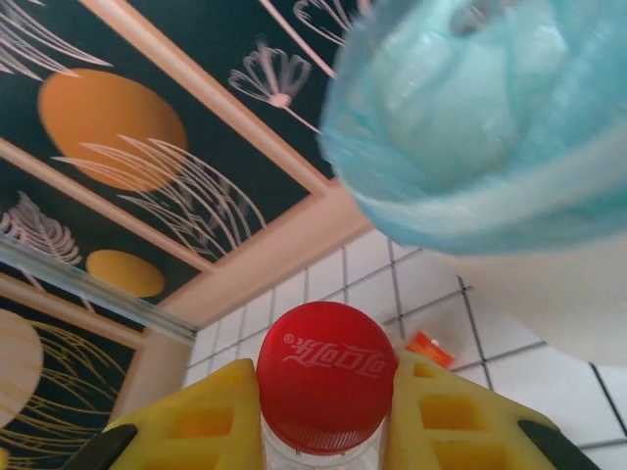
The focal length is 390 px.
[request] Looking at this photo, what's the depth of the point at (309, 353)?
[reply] I'd estimate 8.2 centimetres.
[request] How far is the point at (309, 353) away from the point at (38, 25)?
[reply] My estimate is 64.4 centimetres.
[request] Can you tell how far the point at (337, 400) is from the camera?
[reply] Its depth is about 7.8 centimetres.
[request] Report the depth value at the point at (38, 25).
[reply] Looks like 51.3 centimetres.
